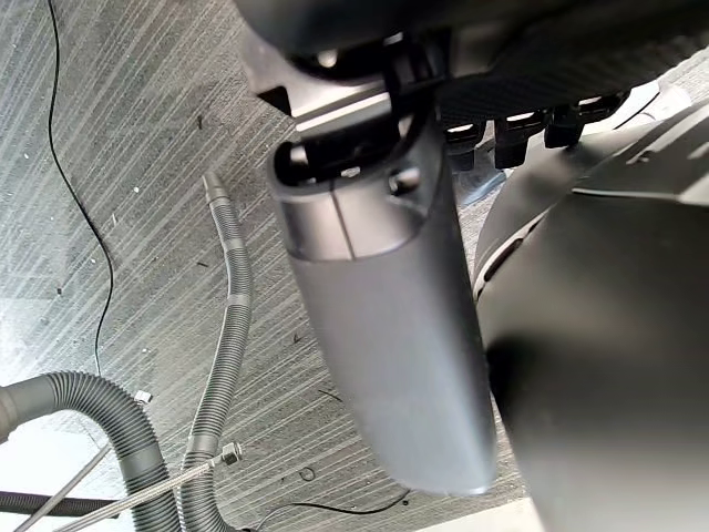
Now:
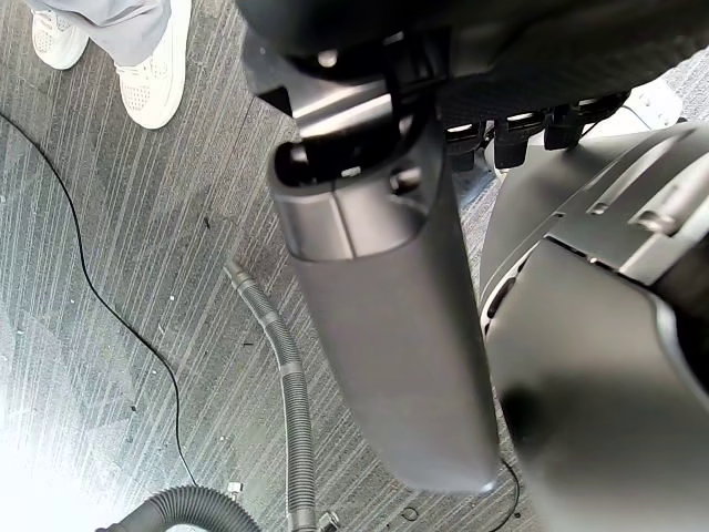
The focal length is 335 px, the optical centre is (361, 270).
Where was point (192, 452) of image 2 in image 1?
[108, 354]
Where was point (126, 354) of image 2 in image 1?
[68, 232]
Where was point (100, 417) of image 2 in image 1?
[20, 289]
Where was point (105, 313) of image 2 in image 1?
[59, 181]
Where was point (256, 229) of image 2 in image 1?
[250, 148]
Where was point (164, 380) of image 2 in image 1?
[101, 273]
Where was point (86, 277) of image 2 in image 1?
[49, 136]
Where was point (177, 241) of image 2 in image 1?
[162, 130]
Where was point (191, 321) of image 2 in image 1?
[149, 221]
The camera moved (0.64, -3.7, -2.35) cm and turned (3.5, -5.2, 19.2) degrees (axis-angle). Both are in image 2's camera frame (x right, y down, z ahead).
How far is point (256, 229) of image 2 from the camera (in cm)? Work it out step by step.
Match in image 1: (250, 148)
Lens distortion: small
Corrected for the turn = (250, 148) rotated by (-3.5, 5.2, -19.2) degrees = (255, 210)
Shift in y = 210 - 229 = -19 px
Pixels from centre = 210 - 270 = -60 px
Depth = (focal length · move down - pixels from centre · move ahead) / shift = (335 · (-3.7) - (-60) · (-2.35)) / (-19) = (-1239.5 - 141) / (-19) = -1380.5 / (-19) = 72.7 cm
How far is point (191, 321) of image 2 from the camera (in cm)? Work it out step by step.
Match in image 1: (149, 221)
Lens distortion: small
Corrected for the turn = (149, 221) rotated by (-3.5, 5.2, -19.2) degrees = (188, 307)
Shift in y = 307 - 321 = -14 px
Pixels from centre = 307 - 270 = 37 px
Depth = (focal length · move down - pixels from centre · move ahead) / shift = (335 · (-3.7) - 37 · (-2.35)) / (-14) = (-1239.5 - (-86.95)) / (-14) = -1152.55 / (-14) = 82.3 cm
